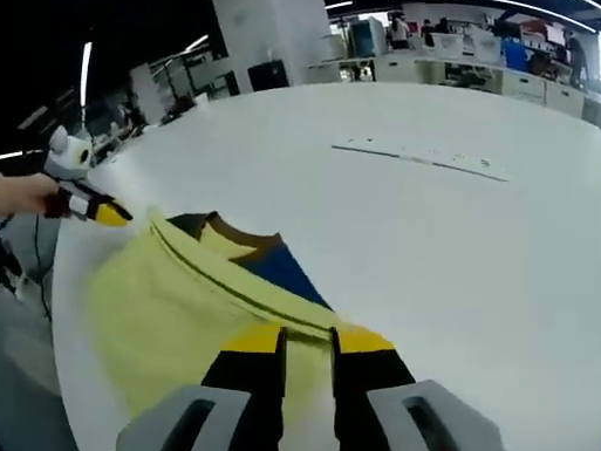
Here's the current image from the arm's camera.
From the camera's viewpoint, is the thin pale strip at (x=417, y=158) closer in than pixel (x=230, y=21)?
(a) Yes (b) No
a

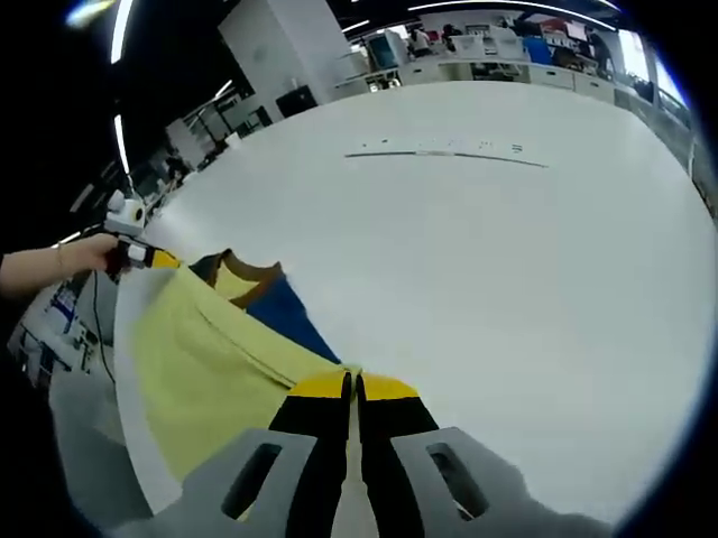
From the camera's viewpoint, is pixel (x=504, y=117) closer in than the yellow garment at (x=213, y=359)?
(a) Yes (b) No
b

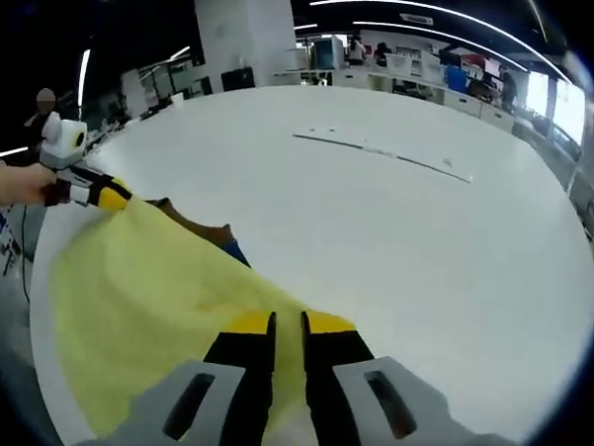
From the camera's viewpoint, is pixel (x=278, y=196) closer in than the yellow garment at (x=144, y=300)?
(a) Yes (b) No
b

